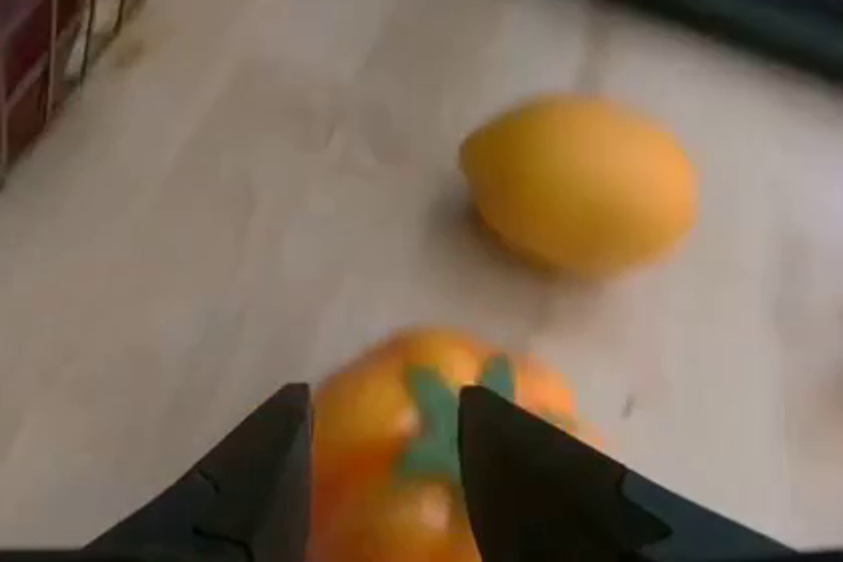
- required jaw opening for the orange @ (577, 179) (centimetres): 7
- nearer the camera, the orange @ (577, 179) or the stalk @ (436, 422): stalk
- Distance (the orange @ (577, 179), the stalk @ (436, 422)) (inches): 4
